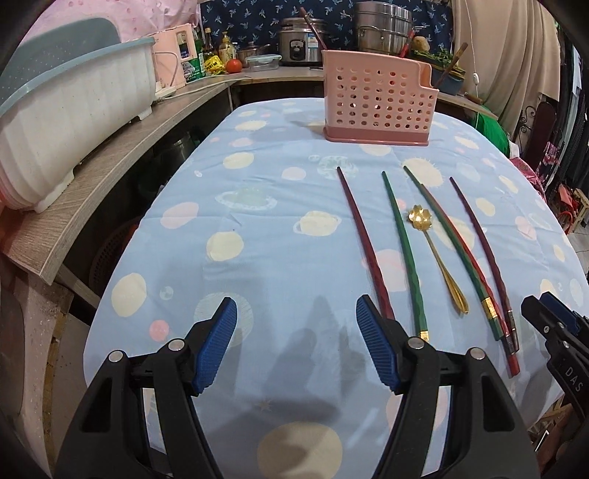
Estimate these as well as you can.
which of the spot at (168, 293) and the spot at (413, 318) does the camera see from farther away the spot at (168, 293)
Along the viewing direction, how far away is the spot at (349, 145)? 31.4 centimeters
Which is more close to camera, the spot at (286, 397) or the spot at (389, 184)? the spot at (286, 397)
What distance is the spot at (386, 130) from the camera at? 30.6 centimeters
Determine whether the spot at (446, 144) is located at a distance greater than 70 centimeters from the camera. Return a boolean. false
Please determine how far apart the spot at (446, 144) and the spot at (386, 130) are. 14.4 centimeters
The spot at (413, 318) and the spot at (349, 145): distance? 26.2 centimeters
